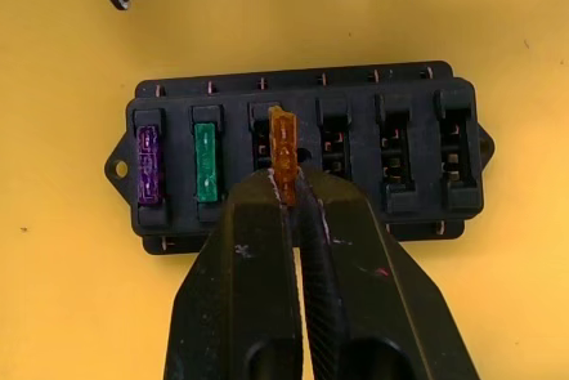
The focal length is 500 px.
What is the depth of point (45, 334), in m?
0.149
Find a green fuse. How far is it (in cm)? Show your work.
Position in the image: (205, 132)
Edges: (204, 123), (207, 201)
Span in the image = sqrt((207 - 204)^2 + (201 - 123)^2) = 78 px
Actual span: about 1.9 cm
Distance = focal length * actual span / span in the image = 500 * 1.9 / 78 = 12.2 cm
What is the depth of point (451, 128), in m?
0.126
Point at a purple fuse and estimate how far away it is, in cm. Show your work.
Position in the image: (151, 196)
Edges: (149, 125), (149, 205)
Span in the image = 205 - 125 = 80 px
Actual span: about 2.0 cm
Distance = focal length * actual span / span in the image = 500 * 2.0 / 80 = 12.5 cm
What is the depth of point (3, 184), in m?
0.152
